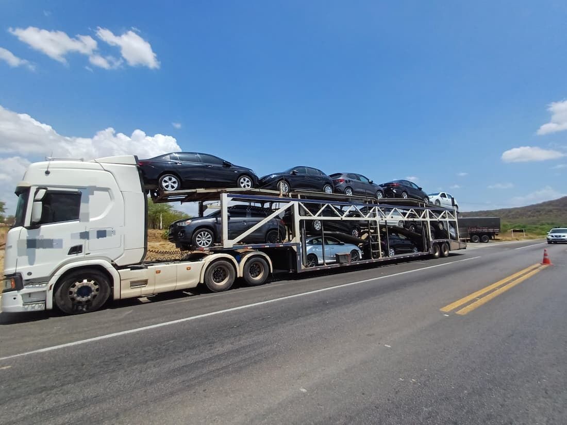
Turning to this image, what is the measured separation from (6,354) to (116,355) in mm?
1606

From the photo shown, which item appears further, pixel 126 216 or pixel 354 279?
pixel 354 279

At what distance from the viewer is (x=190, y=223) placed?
27.6ft

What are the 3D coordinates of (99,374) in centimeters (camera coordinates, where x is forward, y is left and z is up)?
(330, 203, -179)

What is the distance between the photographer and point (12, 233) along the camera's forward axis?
552 cm

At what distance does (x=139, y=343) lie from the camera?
4.22m

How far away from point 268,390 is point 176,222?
6.58m

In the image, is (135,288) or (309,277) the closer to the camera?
(135,288)

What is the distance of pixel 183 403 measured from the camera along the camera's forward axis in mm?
2678

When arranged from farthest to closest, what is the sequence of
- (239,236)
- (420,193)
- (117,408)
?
(420,193)
(239,236)
(117,408)

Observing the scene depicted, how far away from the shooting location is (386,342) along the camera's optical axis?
404 centimetres

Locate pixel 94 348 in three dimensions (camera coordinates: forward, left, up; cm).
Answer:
(409, 259, -186)

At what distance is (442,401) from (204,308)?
456cm

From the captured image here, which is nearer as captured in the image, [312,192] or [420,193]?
[312,192]

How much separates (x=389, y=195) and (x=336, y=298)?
10408 millimetres

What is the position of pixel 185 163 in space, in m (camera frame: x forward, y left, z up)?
(8.88, 2.91, 1.47)

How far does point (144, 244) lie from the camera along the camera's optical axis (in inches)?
275

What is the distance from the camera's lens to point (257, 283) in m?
8.83

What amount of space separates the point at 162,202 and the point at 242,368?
23.8 ft

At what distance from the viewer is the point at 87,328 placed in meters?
5.00

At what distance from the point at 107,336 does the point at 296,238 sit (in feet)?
20.4

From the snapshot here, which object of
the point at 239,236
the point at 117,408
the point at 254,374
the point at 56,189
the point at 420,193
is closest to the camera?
the point at 117,408

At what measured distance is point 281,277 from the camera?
1050 centimetres
